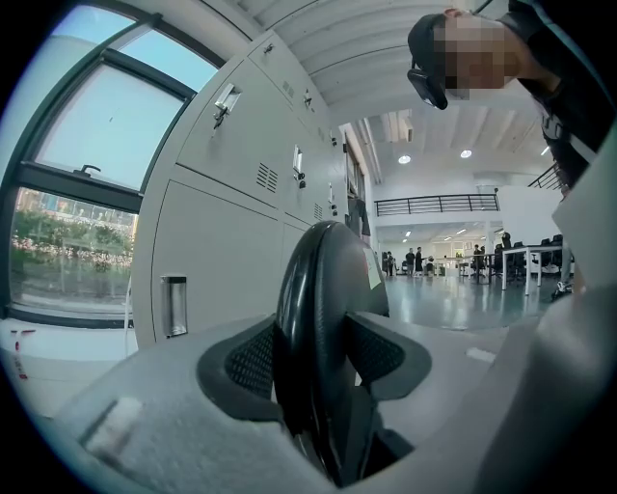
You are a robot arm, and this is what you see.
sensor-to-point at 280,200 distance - 38.5 centimetres
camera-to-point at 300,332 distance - 7.2 centimetres
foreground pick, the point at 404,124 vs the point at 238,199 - the point at 238,199
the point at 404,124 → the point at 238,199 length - 607.8 centimetres
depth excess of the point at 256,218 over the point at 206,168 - 10.6 centimetres
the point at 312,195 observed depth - 55.1 centimetres
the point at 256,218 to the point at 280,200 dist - 10.0 centimetres
